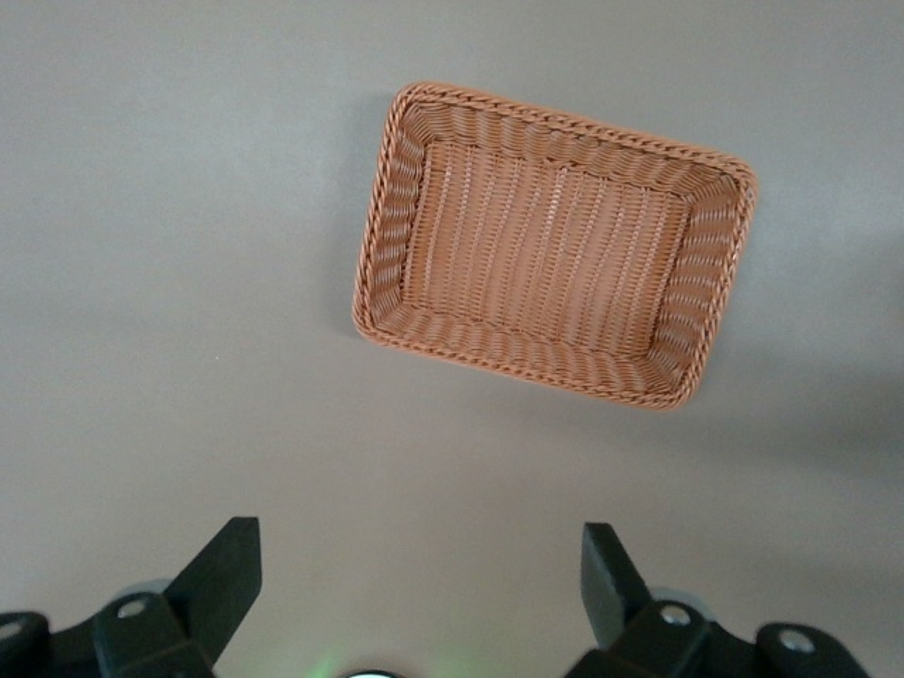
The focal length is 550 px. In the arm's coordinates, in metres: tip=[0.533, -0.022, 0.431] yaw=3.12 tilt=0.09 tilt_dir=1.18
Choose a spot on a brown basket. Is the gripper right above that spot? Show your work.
Brown basket: at (554, 247)
Going straight down, the gripper lands at: (459, 339)
Gap right in the image ~ 0.100 m
Gap up in the image ~ 0.091 m
Image right, in the arm's axes = (cos(yaw), sin(yaw)) = (cos(3.12), sin(3.12)) = (-1.000, 0.022)
Image up, in the arm's axes = (-sin(yaw), cos(yaw)) = (-0.022, -1.000)
Move = gap right * image right + gap up * image up = 0.100 * (-1.000, 0.022) + 0.091 * (-0.022, -1.000) = (-0.102, -0.089) m
New position = tip + move = (0.533, -0.022) + (-0.102, -0.089) = (0.431, -0.111) m
Length of the move = sqrt((-0.102)**2 + (-0.089)**2) = 0.135 m
Lined up (within 0.02 m)? 0.135 >= 0.02, so no
